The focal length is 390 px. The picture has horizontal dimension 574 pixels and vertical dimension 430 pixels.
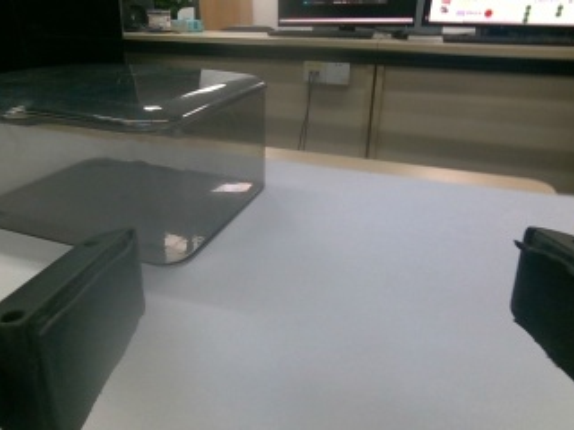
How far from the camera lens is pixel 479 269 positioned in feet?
0.862

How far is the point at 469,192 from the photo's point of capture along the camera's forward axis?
1.221ft

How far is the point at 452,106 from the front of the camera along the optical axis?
138.4cm

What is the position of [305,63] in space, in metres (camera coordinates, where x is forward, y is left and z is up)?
(1.428, -0.069, 0.557)

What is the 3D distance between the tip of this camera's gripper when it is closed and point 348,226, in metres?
0.207

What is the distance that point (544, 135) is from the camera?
133.3 centimetres

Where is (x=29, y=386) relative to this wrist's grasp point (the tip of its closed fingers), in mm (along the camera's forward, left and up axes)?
(-56, 47, -18)

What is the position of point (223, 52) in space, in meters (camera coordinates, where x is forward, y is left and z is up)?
(1.517, 0.248, 0.633)

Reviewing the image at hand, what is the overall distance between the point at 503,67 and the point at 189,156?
1088 mm

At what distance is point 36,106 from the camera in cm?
24.4

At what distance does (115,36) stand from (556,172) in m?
1.594

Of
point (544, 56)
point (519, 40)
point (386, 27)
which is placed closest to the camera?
point (544, 56)

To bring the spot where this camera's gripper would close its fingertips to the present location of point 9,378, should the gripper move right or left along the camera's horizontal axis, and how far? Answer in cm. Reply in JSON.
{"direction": "left", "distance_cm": 5.0}

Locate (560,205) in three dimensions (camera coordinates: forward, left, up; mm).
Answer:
(352, -251, 9)

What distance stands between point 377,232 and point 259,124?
138 mm

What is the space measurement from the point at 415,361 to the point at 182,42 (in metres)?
1.631

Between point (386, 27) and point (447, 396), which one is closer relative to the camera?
point (447, 396)

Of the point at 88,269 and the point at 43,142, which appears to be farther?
the point at 43,142

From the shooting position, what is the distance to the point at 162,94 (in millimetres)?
268

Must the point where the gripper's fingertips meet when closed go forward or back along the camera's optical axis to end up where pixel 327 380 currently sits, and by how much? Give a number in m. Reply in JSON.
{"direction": "forward", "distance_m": 0.074}

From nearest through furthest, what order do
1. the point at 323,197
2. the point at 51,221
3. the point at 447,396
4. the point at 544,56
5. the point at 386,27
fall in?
the point at 447,396, the point at 51,221, the point at 323,197, the point at 544,56, the point at 386,27

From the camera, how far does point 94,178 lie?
25.0 centimetres

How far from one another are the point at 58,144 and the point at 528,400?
0.295m

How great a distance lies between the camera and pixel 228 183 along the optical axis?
0.306 metres

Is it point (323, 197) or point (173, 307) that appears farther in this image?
point (323, 197)

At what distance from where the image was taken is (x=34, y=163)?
263mm

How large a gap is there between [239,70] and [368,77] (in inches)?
19.88
